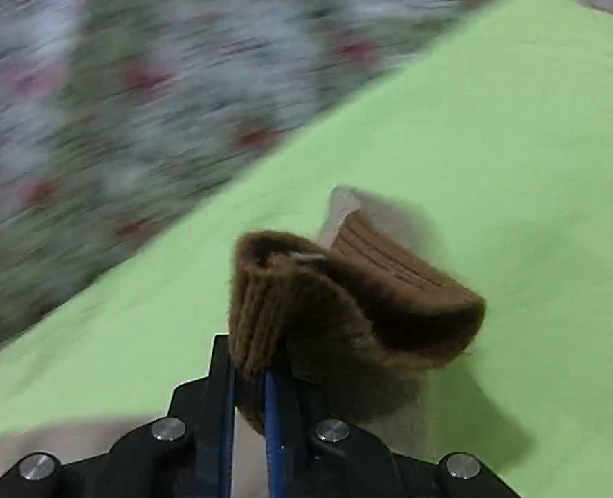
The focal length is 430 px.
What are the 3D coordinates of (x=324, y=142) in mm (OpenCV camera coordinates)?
(16, -86, 339)

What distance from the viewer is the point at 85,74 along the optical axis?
0.312 meters

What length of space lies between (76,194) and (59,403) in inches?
7.69

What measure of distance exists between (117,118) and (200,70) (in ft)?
0.280

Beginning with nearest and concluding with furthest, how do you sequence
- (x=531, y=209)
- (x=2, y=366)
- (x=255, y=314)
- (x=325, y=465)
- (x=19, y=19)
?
(x=325, y=465), (x=255, y=314), (x=531, y=209), (x=19, y=19), (x=2, y=366)

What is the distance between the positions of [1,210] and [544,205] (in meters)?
0.432

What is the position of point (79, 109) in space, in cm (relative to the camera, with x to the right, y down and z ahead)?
(-19.6, -12.4, 32.3)

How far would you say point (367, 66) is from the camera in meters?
0.362

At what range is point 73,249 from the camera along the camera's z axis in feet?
1.249

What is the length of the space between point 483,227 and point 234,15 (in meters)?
0.266

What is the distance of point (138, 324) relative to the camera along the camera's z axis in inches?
12.92

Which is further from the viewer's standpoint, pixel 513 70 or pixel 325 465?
pixel 513 70

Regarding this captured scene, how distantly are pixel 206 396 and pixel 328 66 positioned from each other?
1.096 feet

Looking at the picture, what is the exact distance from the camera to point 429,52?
339 millimetres

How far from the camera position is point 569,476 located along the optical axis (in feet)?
0.453

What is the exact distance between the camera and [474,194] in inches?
9.60

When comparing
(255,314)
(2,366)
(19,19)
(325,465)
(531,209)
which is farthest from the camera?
(2,366)

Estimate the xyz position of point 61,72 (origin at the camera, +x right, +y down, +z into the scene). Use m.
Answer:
(-0.207, -0.154, 0.304)

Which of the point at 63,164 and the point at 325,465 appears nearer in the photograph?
the point at 325,465

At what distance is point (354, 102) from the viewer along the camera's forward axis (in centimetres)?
35.1

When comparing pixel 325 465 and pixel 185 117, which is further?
pixel 185 117

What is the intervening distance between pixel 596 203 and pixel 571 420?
118 mm

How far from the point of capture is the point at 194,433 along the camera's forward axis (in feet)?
0.258
